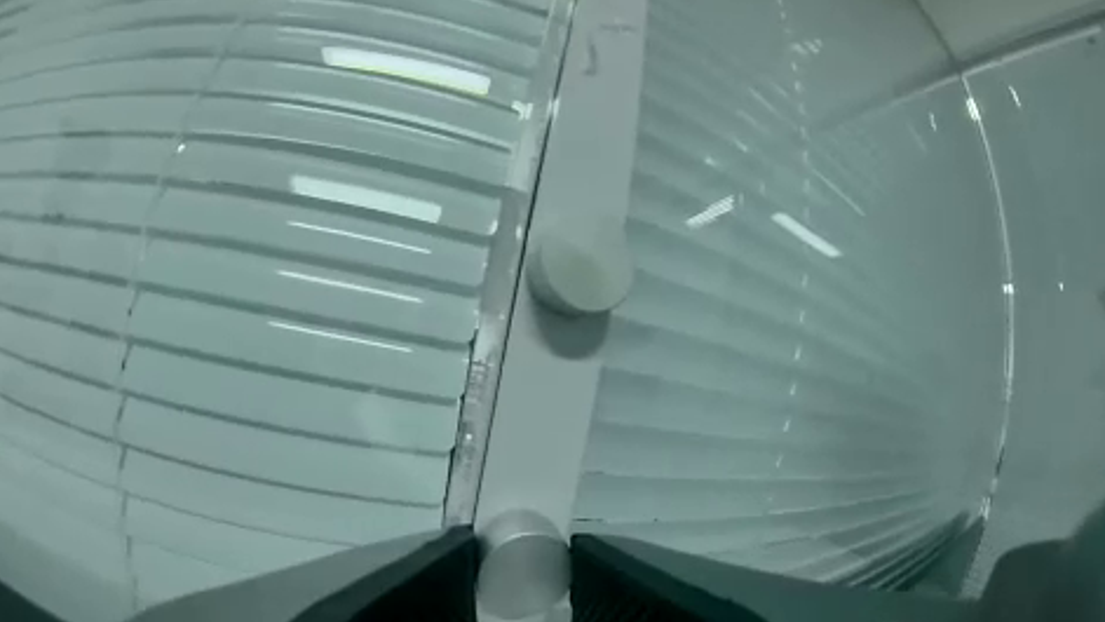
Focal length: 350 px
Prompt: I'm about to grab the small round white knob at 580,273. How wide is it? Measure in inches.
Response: 1.2

